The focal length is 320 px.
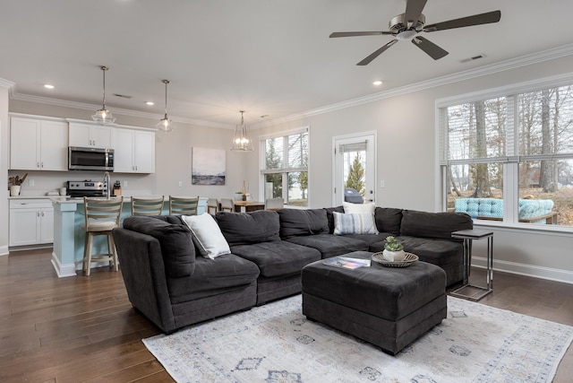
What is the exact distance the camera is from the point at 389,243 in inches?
102

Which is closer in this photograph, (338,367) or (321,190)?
(338,367)

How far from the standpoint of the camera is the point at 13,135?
543 centimetres

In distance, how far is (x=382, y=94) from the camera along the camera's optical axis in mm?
5492

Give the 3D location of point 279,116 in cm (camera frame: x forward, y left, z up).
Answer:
(729, 15, 170)

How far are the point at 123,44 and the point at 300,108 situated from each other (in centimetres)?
369

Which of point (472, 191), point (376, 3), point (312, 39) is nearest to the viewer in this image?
point (376, 3)

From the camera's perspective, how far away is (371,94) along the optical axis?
221 inches

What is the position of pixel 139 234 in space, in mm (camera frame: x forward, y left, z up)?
(2508, 1149, -335)

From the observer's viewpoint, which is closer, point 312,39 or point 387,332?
point 387,332

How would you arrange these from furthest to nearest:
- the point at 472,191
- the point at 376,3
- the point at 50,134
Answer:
the point at 50,134, the point at 472,191, the point at 376,3

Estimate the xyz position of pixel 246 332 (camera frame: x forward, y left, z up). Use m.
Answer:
(2.44, 0.30, -1.07)

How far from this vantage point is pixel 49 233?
5672mm

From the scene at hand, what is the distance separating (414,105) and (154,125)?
5.40 meters

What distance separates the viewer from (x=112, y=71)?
177 inches

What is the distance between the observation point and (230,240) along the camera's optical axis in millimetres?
3461

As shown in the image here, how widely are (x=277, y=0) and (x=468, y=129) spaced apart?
3.34m

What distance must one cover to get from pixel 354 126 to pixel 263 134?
275 centimetres

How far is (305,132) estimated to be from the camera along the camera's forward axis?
22.9 ft

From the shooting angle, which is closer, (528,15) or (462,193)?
(528,15)

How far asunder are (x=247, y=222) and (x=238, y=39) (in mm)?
2025

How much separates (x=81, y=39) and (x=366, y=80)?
3.73 metres

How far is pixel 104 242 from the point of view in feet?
14.7
